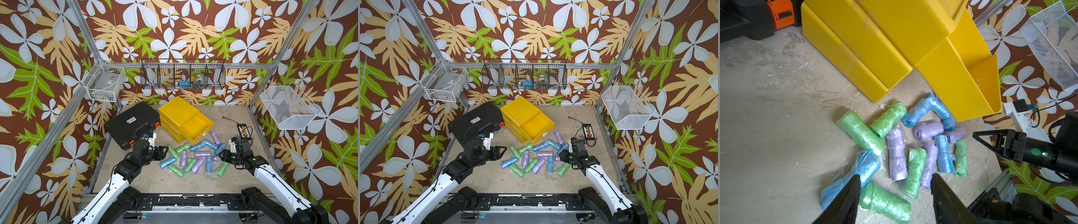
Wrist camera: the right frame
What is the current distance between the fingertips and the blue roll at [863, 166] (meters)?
Distance is 0.149 m.
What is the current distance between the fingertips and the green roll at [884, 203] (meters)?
Distance is 0.171 m.
